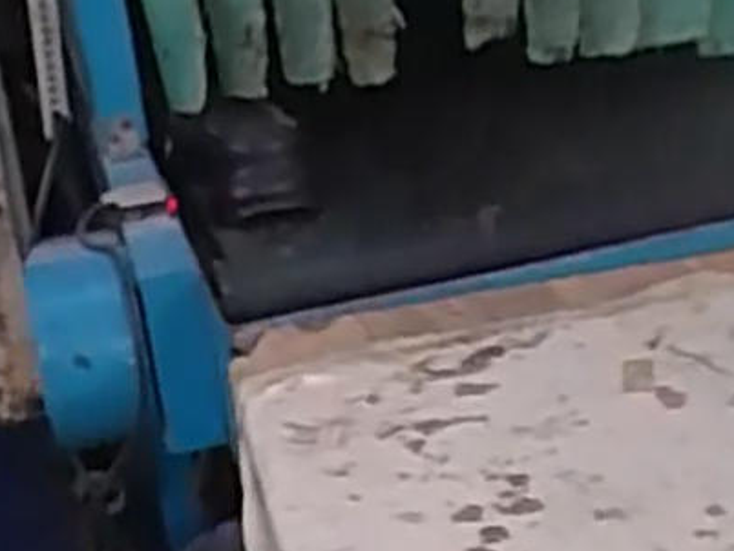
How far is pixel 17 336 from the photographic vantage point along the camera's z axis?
132.0cm

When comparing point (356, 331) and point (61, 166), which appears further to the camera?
point (61, 166)

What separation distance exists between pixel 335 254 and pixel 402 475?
0.408m

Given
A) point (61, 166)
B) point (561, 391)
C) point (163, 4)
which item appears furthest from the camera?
point (61, 166)

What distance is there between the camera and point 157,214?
1.000 metres

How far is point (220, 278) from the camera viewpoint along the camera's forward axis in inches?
39.08

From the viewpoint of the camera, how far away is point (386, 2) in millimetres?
1240

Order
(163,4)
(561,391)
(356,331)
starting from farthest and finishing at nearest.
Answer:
(163,4), (356,331), (561,391)

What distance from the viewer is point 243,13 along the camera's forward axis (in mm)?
1206

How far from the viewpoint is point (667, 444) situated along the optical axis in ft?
2.106

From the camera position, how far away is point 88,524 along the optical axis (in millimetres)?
1334

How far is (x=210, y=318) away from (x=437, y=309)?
16.7cm

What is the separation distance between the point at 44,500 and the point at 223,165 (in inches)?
16.68

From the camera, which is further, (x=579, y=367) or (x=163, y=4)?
(x=163, y=4)

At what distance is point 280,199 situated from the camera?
3.475ft

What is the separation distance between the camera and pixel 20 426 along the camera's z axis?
1.280m

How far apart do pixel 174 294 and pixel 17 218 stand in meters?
0.585

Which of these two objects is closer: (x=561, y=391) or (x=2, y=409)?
(x=561, y=391)

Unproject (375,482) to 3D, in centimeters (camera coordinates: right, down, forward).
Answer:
(0.4, 9.7, 63.3)

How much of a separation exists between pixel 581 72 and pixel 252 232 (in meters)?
0.396

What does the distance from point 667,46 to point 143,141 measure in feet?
1.626

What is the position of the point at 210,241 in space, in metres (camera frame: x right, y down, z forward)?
(-0.122, -0.026, 1.049)

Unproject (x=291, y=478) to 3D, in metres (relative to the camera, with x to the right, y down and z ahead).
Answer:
(-0.037, 0.098, 0.654)
